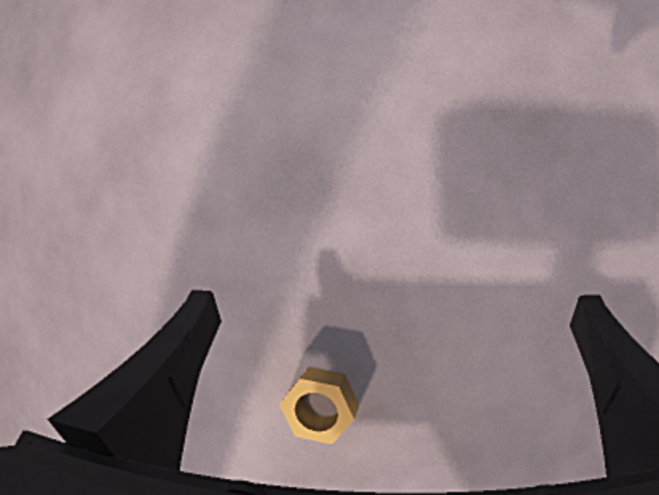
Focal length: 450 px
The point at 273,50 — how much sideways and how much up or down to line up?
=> left 5.0 cm, up 4.0 cm
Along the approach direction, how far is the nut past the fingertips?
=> 2.8 cm
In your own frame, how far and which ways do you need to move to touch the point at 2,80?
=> left 22.4 cm, up 4.4 cm, forward 11.9 cm
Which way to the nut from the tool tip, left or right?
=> left
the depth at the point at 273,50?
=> 16.7 cm
